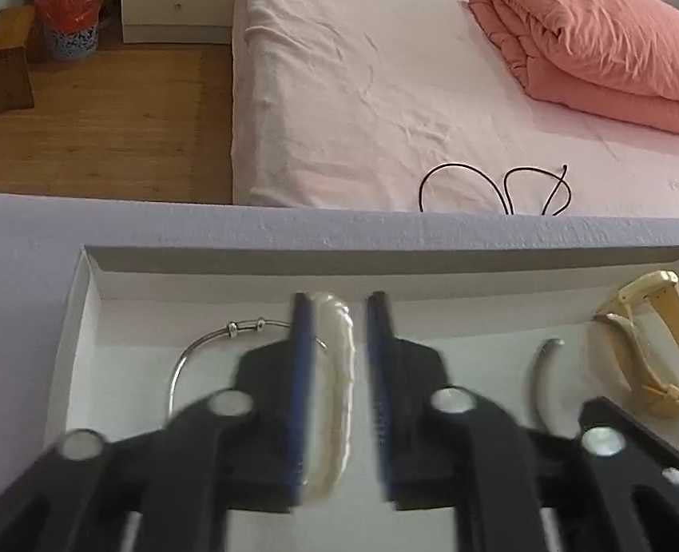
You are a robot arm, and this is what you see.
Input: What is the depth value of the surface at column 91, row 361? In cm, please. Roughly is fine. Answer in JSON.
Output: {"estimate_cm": 17}
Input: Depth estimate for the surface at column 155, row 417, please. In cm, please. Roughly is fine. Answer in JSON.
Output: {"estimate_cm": 17}
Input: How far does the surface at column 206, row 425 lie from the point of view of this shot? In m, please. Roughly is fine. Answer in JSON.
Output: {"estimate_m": 0.07}
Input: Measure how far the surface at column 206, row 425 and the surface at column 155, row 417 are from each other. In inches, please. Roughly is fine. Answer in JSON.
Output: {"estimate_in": 5}
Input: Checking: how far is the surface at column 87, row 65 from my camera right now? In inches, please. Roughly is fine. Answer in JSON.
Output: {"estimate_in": 56}
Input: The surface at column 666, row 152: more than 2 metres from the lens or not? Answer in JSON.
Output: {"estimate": false}
